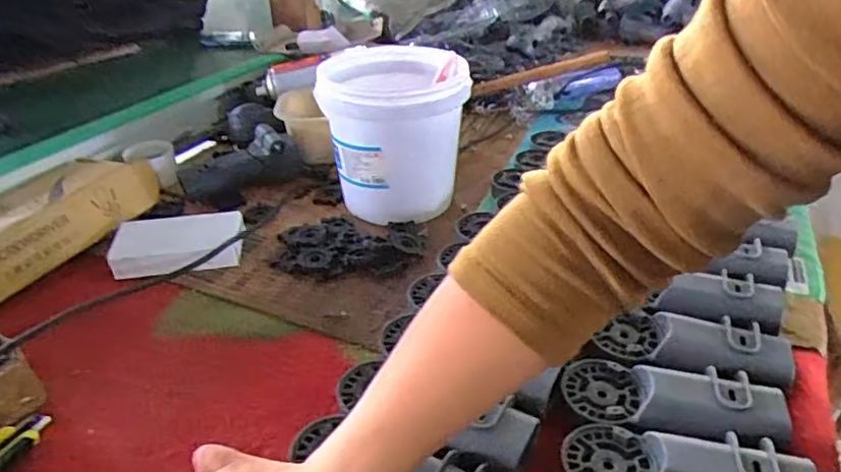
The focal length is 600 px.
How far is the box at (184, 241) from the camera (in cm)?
67.8
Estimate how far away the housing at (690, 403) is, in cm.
47.4
